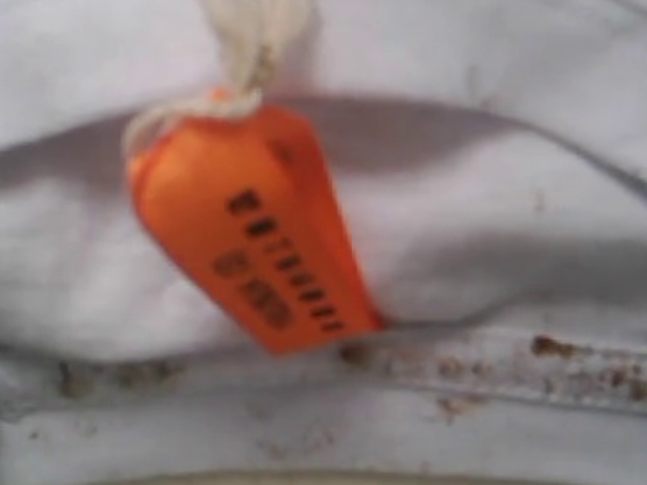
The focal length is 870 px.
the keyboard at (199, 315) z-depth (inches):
not visible
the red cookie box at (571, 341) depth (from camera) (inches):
not found
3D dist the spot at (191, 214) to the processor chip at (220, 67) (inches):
no processor chip in view
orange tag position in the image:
(244, 221)
